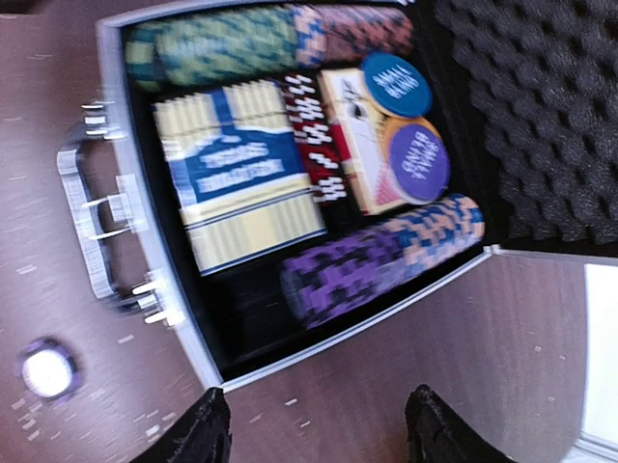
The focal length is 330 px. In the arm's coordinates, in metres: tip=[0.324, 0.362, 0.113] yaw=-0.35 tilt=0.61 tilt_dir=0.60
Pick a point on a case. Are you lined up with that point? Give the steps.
Case: at (238, 342)
Spot straight below the gripper: (264, 345)
Offset right in the image ≈ -0.013 m
Offset up in the image ≈ 0.002 m
Image right, in the arm's axes = (cos(yaw), sin(yaw)) = (cos(-0.35), sin(-0.35)) = (0.939, -0.343)
Image up, in the arm's axes = (-sin(yaw), cos(yaw)) = (0.343, 0.939)
Move = offset right * image right + offset up * image up = -0.013 * (0.939, -0.343) + 0.002 * (0.343, 0.939) = (-0.012, 0.006) m
Target = tip + move = (0.324, 0.362) + (-0.012, 0.006) = (0.312, 0.368) m
Distance to move = sqrt((-0.012)^2 + 0.006^2) = 0.013 m
Lined up (within 0.02 m)? 0.013 < 0.02, so yes
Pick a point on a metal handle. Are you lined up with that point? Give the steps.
Metal handle: at (127, 303)
Spot straight below the gripper: (264, 345)
Offset right in the image ≈ -0.073 m
Offset up in the image ≈ 0.020 m
Image right, in the arm's axes = (cos(yaw), sin(yaw)) = (cos(-0.35), sin(-0.35)) = (0.939, -0.343)
Image up, in the arm's axes = (-sin(yaw), cos(yaw)) = (0.343, 0.939)
Move = offset right * image right + offset up * image up = -0.073 * (0.939, -0.343) + 0.020 * (0.343, 0.939) = (-0.062, 0.044) m
Target = tip + move = (0.324, 0.362) + (-0.062, 0.044) = (0.262, 0.406) m
Distance to move = sqrt((-0.062)^2 + 0.044^2) = 0.076 m
Lined up (within 0.02 m)? 0.076 >= 0.02, so no
